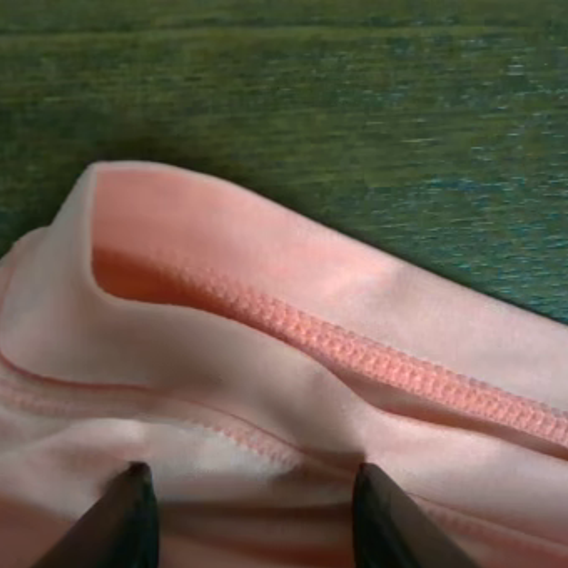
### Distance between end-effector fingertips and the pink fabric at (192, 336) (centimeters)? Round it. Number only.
3

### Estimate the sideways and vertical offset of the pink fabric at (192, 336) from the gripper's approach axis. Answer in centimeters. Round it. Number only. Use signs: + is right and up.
-1, 3

